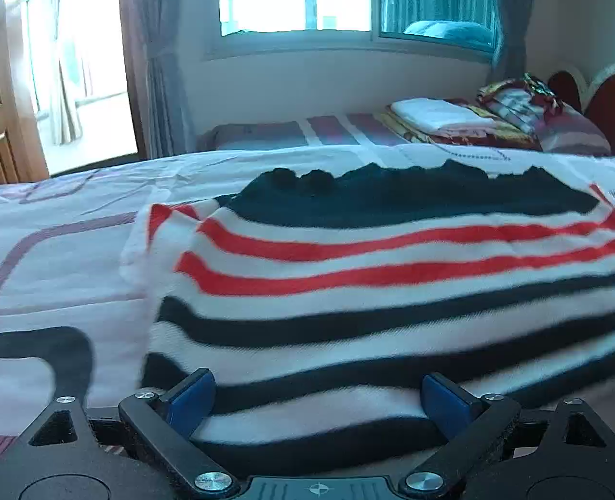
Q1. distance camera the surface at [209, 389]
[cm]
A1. 12.7 cm

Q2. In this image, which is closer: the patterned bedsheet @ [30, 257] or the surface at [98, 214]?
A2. The patterned bedsheet @ [30, 257]

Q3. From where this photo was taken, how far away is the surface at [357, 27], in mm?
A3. 1713 mm

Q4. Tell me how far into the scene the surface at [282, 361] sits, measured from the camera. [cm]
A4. 15.7 cm

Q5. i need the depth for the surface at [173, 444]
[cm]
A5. 7.1 cm

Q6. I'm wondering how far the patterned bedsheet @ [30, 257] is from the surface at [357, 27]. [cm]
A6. 199.5 cm

